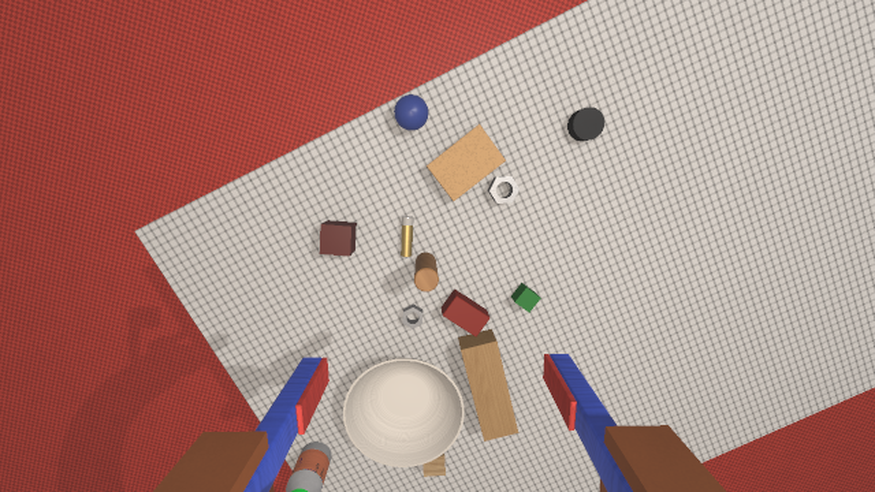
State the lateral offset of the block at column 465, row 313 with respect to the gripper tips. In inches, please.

Right: 1.5 inches.

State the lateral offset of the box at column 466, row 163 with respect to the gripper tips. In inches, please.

Right: 1.5 inches.

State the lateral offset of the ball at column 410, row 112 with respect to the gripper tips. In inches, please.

Left: 1.0 inches.

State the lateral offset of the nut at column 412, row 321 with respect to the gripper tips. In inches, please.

Left: 1.2 inches.

